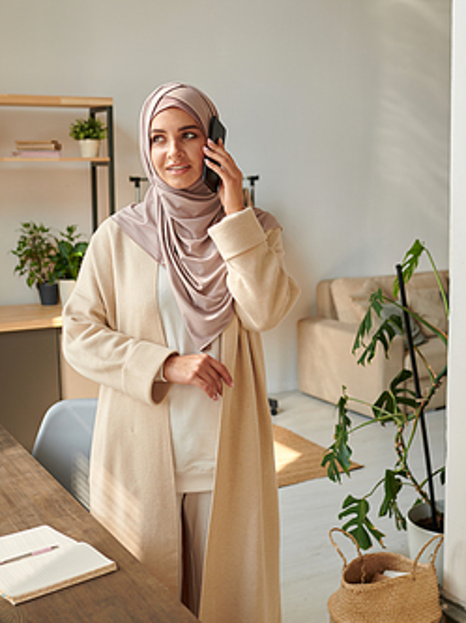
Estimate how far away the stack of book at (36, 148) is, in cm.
410.9
